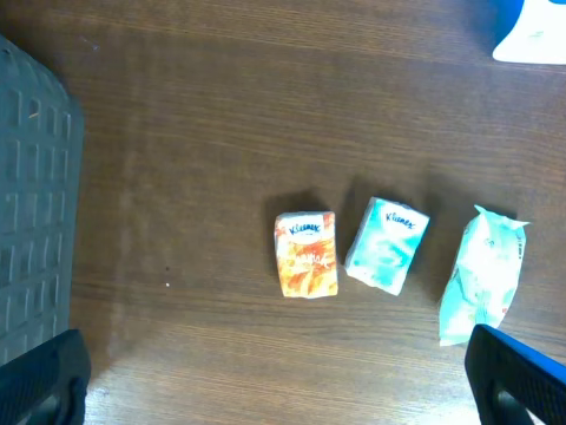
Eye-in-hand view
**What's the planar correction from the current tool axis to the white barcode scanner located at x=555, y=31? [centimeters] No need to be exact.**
right 22; up 7

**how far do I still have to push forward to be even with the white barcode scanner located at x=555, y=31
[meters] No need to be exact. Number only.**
0.27

